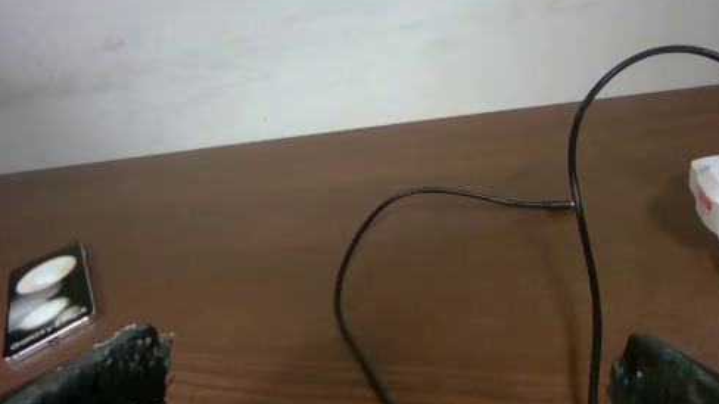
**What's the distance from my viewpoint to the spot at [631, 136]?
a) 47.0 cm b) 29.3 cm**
a

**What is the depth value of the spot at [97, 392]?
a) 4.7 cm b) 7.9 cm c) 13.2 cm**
b

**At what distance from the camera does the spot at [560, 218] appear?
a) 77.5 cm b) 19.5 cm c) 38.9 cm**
c

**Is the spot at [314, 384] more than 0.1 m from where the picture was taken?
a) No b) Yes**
b

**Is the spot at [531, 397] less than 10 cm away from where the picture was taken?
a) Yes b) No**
b

